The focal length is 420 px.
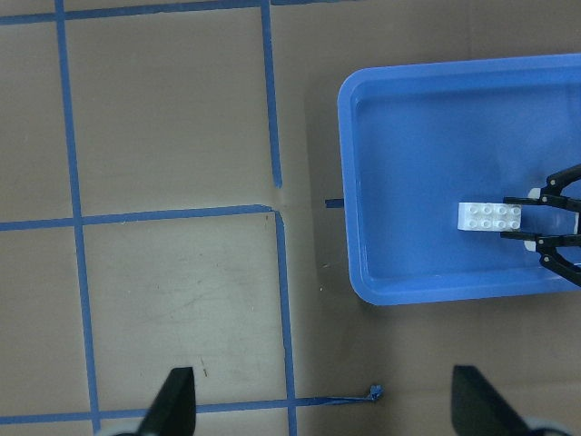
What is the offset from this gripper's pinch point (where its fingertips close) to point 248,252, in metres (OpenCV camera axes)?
(-0.067, -0.017, 0.346)

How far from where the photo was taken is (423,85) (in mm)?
485

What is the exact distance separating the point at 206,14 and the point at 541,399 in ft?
2.022

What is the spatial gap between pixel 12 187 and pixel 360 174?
16.47 inches

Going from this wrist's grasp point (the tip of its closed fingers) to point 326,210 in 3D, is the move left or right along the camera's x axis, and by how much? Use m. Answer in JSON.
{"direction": "right", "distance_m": 0.026}

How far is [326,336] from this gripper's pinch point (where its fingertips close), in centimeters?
36.2

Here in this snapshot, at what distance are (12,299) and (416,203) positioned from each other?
1.649 feet

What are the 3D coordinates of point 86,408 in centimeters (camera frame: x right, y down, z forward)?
(-25.6, 23.5, 51.6)

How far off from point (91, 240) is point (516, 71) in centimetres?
53.0

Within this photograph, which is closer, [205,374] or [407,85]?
[407,85]

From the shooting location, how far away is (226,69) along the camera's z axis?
49.6 cm

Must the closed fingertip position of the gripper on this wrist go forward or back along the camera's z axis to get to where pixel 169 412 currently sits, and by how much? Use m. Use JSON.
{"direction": "back", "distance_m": 0.044}

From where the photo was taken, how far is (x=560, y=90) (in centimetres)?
49.4

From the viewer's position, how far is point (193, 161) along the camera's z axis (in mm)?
502

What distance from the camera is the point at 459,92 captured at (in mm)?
494

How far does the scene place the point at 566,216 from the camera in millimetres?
501

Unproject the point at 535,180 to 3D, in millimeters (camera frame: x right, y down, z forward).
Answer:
(287, -44, 499)

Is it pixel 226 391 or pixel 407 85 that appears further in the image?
pixel 226 391

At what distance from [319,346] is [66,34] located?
479mm

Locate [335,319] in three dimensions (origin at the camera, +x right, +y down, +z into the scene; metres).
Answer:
(0.050, 0.124, 0.510)

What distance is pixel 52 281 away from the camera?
508mm

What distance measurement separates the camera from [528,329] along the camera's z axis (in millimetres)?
509

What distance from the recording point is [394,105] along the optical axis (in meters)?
0.494

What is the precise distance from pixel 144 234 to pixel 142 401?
0.677 feet
